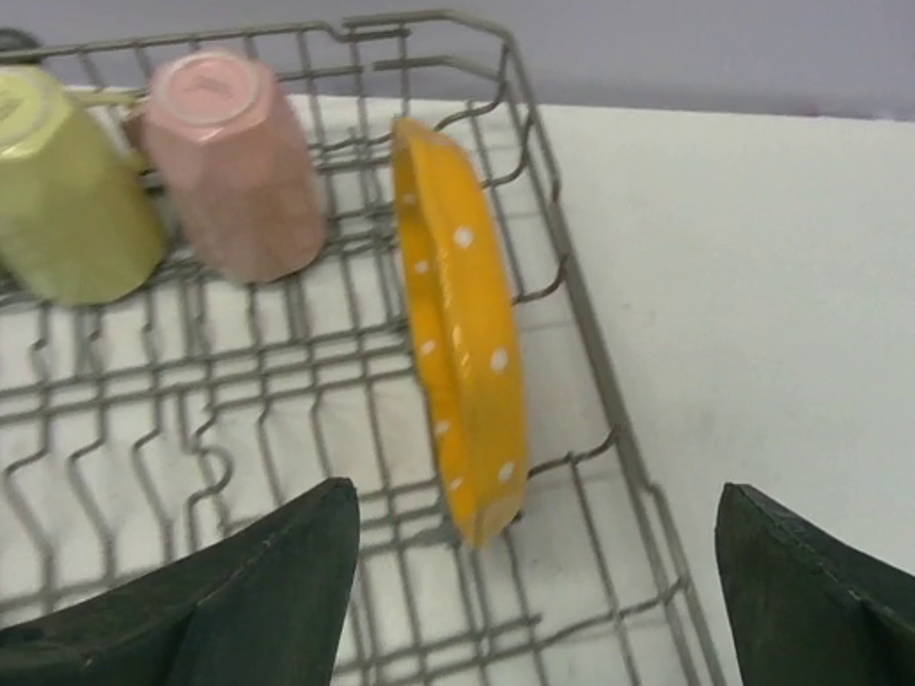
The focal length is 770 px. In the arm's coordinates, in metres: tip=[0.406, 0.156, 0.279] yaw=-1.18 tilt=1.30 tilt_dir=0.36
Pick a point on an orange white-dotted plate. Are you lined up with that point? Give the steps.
Orange white-dotted plate: pixel (465, 357)
Where the gripper would land, going straight down: (474, 650)
Offset right in the image ≈ -0.014 m
Offset up in the image ≈ 0.081 m
Image right, in the arm's axes = (cos(yaw), sin(yaw)) = (cos(-1.18), sin(-1.18)) = (0.381, -0.925)
Image up, in the arm's axes = (-sin(yaw), cos(yaw)) = (0.925, 0.381)
Move = offset right · image right + offset up · image up = -0.014 · (0.381, -0.925) + 0.081 · (0.925, 0.381) = (0.070, 0.044) m
Goal = tip + move = (0.406, 0.156) + (0.070, 0.044) = (0.476, 0.200) m
Length of the move = √(0.070² + 0.044²) = 0.083 m
Lined up (within 0.02 m)? 0.083 ≥ 0.02, so no
